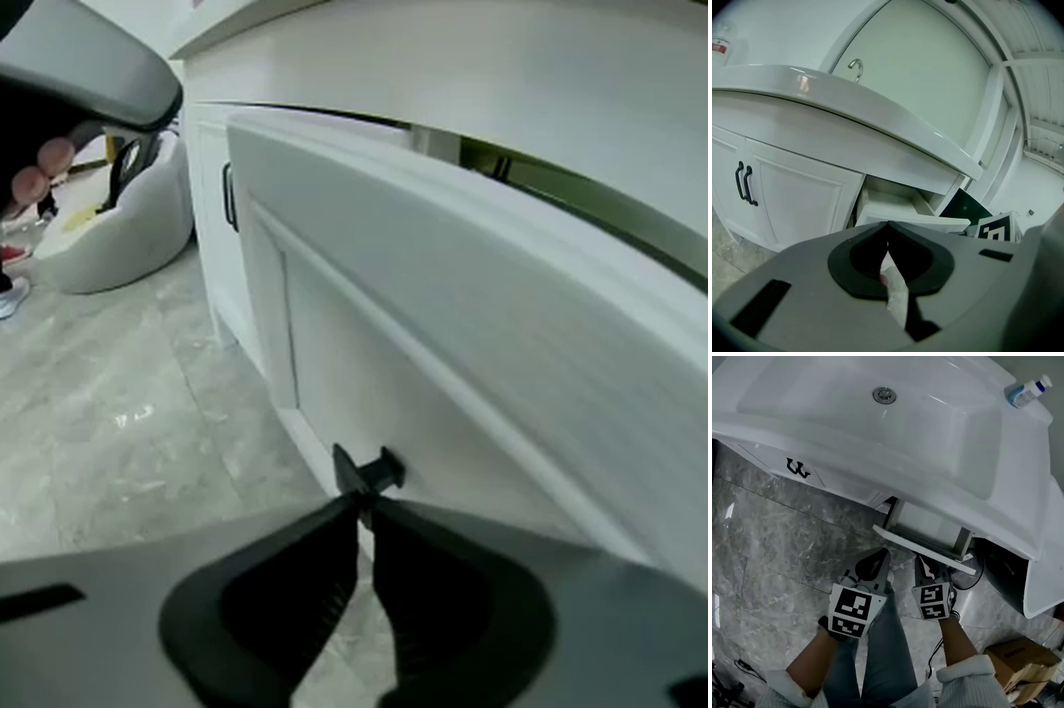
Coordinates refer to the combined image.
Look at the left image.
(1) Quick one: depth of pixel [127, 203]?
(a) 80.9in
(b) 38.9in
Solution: (b) 38.9in
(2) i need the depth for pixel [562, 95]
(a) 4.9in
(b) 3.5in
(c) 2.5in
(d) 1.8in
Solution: (b) 3.5in
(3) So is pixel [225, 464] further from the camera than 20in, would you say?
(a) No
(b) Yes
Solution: (b) Yes
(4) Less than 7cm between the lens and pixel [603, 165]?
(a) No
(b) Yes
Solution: (a) No
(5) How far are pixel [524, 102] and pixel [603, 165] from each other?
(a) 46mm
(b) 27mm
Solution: (a) 46mm
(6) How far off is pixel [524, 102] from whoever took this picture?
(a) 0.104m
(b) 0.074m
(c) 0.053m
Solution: (a) 0.104m
